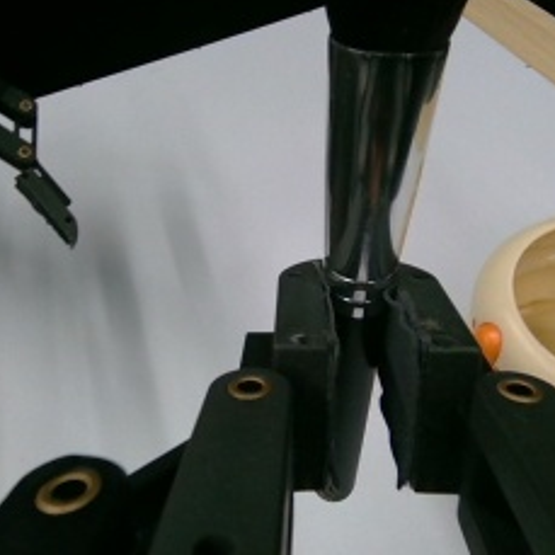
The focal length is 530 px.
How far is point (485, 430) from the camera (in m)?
0.065
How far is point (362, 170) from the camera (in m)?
0.077
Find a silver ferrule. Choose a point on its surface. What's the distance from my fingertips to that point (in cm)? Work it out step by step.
Where the fingertips would meet: at (341, 295), depth ≈ 11.2 cm
Silver ferrule: at (384, 83), depth ≈ 6.8 cm
Ahead = object depth − fingertip depth = 6.8 − 11.2 = -4.4 cm
Right of the fingertips ≈ 0.2 cm
Down from the fingertips ≈ -3.0 cm
Total distance = √(ahead² + right² + down²) = √((-4.4)² + 0.2² + (-3.0)²) = 5.3 cm
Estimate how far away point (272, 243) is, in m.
0.371
